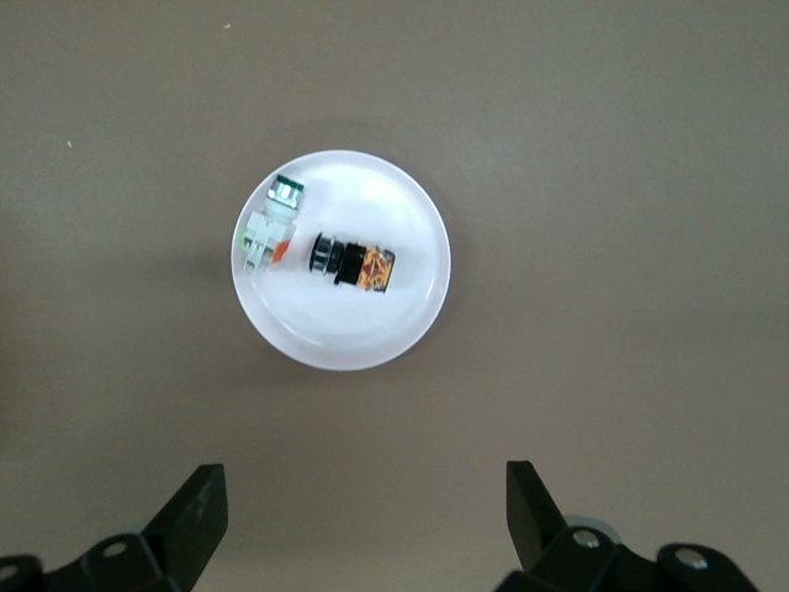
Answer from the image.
Query: Roughly where is the component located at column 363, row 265 relative to the camera, in mm? Use x right, y down, z forward for the axes and give x, y, z.
Result: (-28, -26, 387)
